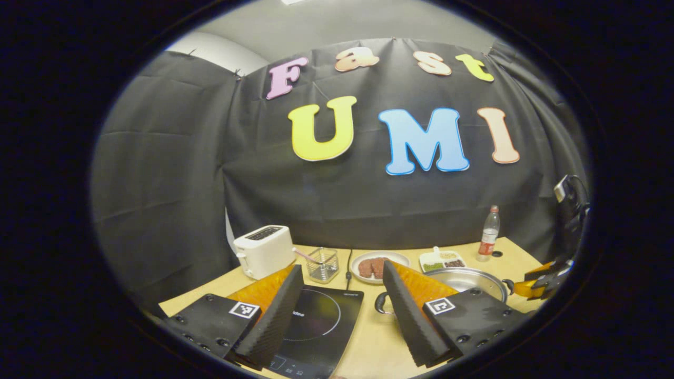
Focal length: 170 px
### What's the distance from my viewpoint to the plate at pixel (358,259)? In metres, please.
around 0.600 metres

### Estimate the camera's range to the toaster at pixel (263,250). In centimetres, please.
around 50.7 centimetres

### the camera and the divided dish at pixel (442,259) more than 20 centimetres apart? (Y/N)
Y

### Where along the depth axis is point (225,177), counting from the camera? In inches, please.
around 35.9 inches

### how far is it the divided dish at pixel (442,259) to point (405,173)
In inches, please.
around 16.3 inches

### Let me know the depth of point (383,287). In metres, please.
around 0.429 metres

